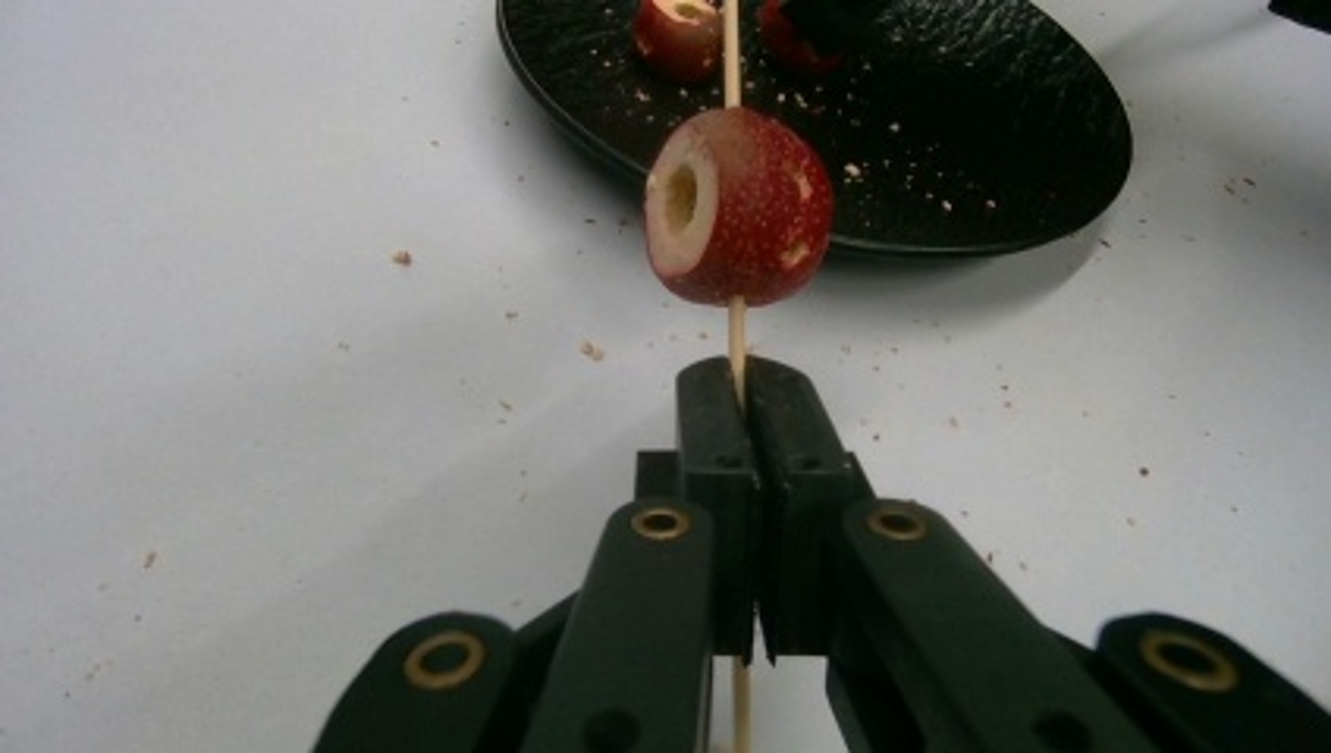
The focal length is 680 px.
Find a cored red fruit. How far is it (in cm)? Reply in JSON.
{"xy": [736, 180], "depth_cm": 8.0}
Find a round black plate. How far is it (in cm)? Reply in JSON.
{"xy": [962, 123], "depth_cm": 22.8}
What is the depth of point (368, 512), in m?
0.13
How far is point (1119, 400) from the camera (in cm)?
17.8
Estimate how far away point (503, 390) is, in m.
0.15
